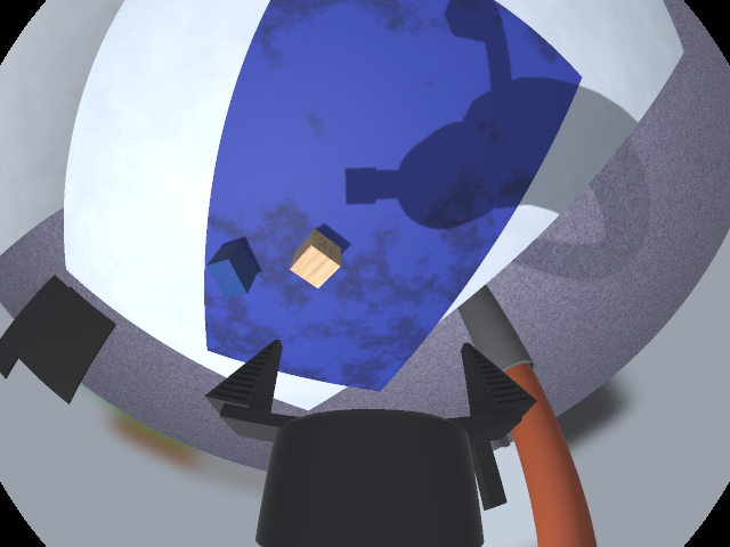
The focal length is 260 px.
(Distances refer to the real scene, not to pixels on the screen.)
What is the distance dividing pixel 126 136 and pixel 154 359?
2041mm

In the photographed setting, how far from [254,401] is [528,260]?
1350mm

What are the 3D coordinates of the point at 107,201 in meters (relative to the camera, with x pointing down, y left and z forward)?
(-0.087, 0.308, 0.195)

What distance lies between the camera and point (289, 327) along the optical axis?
0.315 m

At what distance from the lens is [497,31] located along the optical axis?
0.136 m

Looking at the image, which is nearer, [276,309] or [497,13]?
[497,13]

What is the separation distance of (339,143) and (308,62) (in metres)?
0.076

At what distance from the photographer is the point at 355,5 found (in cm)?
12.7

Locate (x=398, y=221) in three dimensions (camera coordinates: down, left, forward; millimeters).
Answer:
(-49, -32, 242)

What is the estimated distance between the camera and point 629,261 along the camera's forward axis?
1182 millimetres

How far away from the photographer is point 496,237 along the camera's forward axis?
0.257 m

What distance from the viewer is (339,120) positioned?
0.612 feet

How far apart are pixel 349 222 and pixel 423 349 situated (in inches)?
52.85

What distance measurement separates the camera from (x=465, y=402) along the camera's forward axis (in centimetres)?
194.3

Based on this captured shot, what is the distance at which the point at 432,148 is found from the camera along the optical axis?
0.667 ft

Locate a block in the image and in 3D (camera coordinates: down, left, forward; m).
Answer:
(232, 270), at (-0.003, 0.124, 0.222)

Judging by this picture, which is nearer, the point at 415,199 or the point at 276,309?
the point at 415,199

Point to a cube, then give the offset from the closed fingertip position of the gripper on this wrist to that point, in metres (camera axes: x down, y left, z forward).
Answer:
[316,259], offset (-0.049, 0.045, 0.099)

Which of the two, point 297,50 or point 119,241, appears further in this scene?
point 119,241
